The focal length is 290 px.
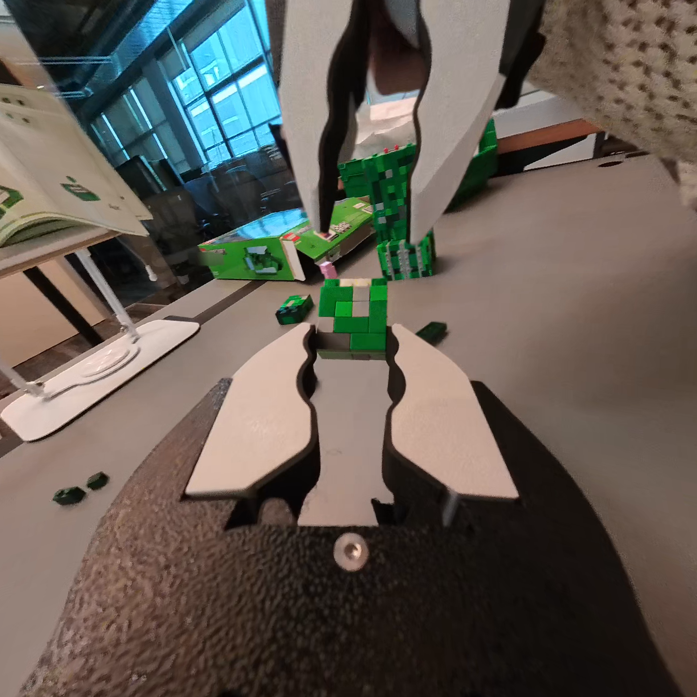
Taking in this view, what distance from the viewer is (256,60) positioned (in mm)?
4035

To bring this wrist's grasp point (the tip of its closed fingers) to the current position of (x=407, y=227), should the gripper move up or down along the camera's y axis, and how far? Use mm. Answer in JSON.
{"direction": "up", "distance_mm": 40}

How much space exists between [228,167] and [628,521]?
4.648 m

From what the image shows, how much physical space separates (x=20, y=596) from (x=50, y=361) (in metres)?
3.445

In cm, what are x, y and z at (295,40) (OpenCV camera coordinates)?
(-2.0, -11.4, 10.8)

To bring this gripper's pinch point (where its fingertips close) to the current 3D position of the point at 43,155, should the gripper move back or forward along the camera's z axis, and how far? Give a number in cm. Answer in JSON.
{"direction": "forward", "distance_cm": 19.8}

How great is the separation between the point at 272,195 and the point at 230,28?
245.9 cm

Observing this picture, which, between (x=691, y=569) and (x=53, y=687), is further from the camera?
(x=691, y=569)

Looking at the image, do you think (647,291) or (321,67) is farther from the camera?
(647,291)

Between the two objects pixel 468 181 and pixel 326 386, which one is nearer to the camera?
pixel 326 386

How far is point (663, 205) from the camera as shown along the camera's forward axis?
0.370m

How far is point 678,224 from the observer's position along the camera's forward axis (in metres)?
0.320

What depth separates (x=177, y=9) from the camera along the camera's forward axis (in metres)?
3.619

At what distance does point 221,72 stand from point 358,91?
235.27 inches

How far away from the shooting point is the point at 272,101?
426.0cm

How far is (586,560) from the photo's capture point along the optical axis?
0.052 meters

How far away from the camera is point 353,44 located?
0.107 meters

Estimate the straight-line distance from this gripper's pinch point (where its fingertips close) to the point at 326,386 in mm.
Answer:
123

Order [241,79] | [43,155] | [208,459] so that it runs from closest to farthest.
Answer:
[208,459] < [43,155] < [241,79]

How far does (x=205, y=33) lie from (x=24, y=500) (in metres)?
6.072

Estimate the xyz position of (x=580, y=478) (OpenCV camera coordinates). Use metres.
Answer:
(0.117, 0.066, 0.148)

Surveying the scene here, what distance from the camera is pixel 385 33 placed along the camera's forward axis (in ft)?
0.438

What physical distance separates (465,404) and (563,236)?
0.404m

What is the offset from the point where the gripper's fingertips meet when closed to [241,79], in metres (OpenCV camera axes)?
(-1.548, -3.900, 4.103)

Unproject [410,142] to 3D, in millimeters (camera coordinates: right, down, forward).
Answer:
(116, -382, 543)

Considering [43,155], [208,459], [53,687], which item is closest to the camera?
[53,687]

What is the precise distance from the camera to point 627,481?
142mm
